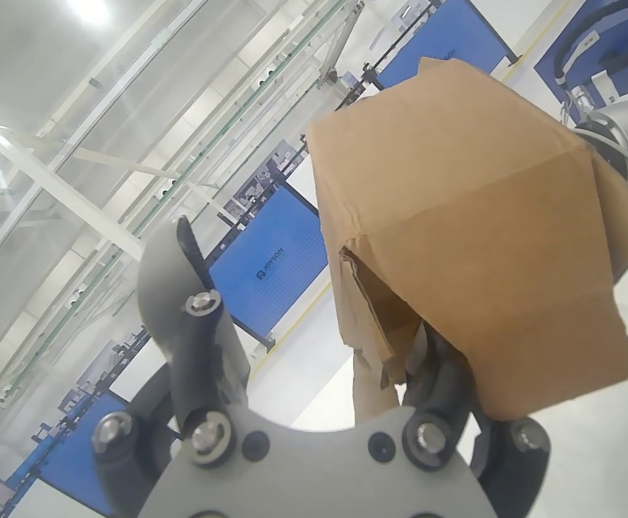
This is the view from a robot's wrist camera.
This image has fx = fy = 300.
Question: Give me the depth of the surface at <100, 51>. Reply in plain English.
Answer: 12.0 feet.

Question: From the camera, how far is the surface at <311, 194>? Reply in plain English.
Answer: 10.4 feet or so.

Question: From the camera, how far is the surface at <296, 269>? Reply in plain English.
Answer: Roughly 10.8 feet from the viewpoint.

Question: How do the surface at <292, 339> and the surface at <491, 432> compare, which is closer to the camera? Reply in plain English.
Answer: The surface at <491, 432>.

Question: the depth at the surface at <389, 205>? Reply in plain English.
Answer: The depth is 0.3 feet.

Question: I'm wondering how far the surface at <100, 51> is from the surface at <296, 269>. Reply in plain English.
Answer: Around 12.9 feet, point to point.

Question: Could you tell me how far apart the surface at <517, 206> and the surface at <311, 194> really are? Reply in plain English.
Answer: I'd say 10.4 feet.

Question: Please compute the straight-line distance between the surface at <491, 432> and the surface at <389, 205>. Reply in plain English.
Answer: 0.2 feet

